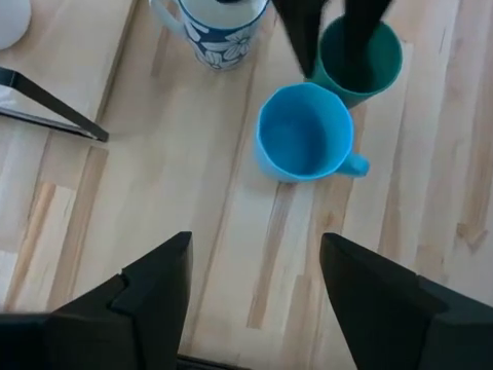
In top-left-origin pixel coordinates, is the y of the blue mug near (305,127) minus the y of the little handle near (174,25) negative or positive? positive
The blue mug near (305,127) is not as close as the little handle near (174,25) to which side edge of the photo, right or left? left
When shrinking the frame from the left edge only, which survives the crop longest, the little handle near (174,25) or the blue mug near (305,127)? the blue mug
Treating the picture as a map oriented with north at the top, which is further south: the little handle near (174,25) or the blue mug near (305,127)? the blue mug
